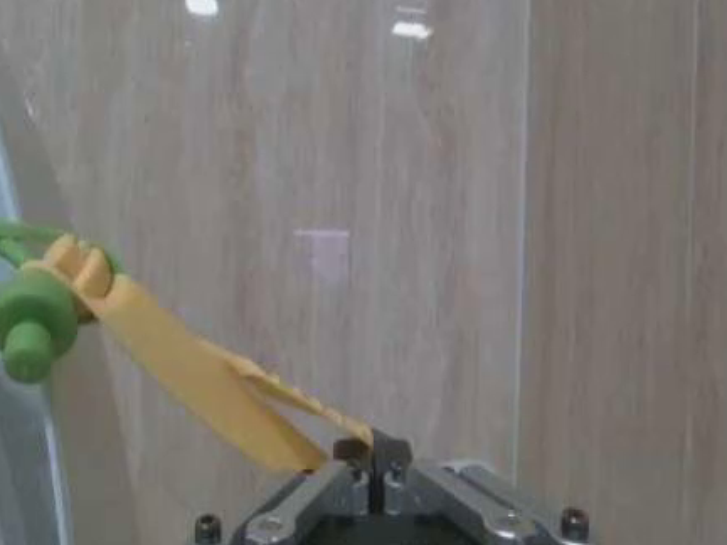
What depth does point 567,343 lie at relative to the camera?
49.2 cm

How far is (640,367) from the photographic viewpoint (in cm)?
39.1

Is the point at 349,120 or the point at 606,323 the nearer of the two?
the point at 606,323

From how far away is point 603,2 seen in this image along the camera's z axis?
0.455m

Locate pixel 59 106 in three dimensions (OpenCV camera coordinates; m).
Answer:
(-0.302, -0.123, 0.531)

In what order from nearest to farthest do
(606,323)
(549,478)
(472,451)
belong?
(606,323)
(549,478)
(472,451)

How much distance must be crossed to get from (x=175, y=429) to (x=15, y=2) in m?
0.354

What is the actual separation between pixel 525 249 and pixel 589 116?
0.470ft

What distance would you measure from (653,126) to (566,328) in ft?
0.525

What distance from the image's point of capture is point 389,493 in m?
0.161

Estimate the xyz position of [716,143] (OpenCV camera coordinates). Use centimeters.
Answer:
(21.2, -5.8, 33.1)

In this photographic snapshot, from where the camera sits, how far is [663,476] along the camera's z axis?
36.1cm

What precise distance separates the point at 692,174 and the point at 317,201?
33.8 cm

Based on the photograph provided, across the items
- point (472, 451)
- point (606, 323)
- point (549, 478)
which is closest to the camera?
point (606, 323)

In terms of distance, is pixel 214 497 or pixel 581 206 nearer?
pixel 581 206

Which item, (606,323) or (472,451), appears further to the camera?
(472,451)

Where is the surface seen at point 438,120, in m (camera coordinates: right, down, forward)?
(0.078, -0.121, 0.582)

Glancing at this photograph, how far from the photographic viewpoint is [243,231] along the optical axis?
0.557 metres

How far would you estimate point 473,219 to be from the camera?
0.587 metres

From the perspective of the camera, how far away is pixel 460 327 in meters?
0.585

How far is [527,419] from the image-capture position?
566 mm

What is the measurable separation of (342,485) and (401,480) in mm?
20

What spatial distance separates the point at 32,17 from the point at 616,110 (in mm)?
541
